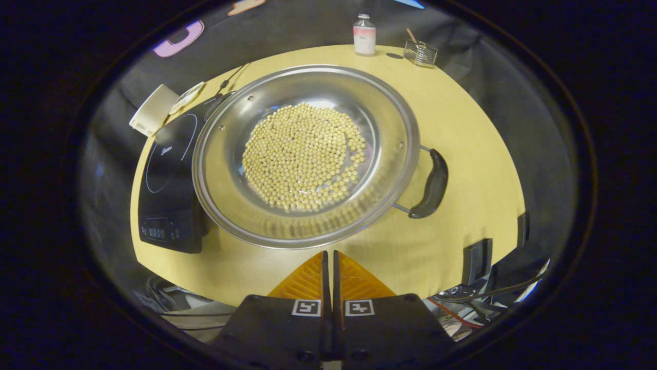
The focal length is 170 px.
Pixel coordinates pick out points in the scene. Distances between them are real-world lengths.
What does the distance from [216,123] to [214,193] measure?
0.122 metres

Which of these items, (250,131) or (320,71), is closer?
(320,71)

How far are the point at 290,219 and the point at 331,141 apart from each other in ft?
0.442

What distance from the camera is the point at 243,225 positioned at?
0.544 ft

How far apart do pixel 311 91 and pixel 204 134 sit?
0.186m

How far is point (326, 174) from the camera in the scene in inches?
8.53

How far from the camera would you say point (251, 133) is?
0.787ft

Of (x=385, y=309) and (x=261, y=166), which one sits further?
(x=261, y=166)

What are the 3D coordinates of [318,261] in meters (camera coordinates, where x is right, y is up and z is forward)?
(-0.008, -0.064, 0.116)

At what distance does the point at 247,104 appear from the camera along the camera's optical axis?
0.683 feet

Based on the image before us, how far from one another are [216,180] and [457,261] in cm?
37.1

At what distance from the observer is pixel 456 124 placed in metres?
0.228

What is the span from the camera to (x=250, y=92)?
195 millimetres

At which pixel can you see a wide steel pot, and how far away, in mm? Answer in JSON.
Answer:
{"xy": [226, 128], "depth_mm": 207}

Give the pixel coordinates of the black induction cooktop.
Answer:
[169, 190]

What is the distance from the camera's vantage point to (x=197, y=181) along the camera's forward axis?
0.559 ft

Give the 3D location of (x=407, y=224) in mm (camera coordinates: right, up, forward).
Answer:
(100, -52, 190)

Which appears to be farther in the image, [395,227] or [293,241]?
[395,227]

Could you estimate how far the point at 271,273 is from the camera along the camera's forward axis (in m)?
0.198
